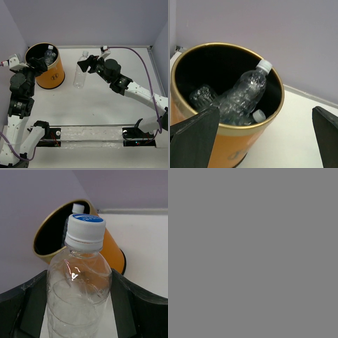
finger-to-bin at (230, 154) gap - 0.244 metres
